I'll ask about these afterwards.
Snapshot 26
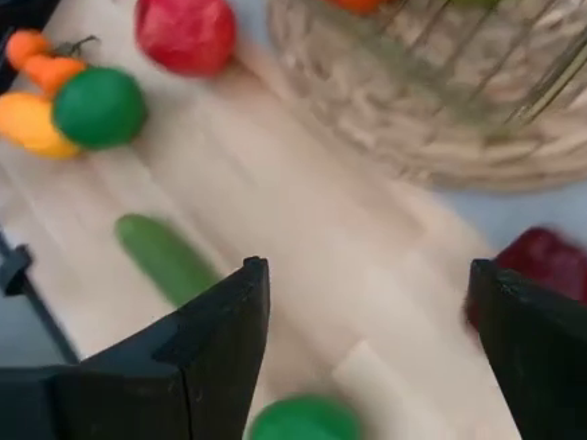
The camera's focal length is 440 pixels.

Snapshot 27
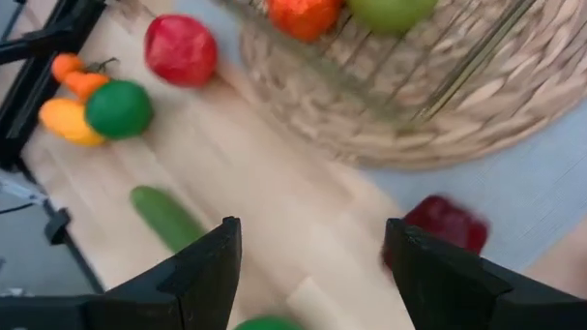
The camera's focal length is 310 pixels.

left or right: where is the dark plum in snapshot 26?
Right.
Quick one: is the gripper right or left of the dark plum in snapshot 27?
Left.
